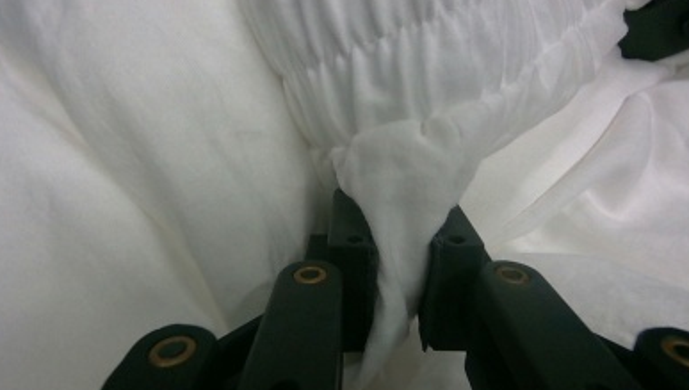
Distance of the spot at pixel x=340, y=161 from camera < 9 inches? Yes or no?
Yes.
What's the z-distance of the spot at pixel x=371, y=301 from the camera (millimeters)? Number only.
82
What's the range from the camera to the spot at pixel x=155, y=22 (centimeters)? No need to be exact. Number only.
10
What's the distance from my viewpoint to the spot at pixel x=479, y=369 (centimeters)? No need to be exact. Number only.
7
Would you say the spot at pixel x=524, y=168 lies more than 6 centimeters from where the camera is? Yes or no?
Yes.
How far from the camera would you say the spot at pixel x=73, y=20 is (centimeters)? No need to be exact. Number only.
10
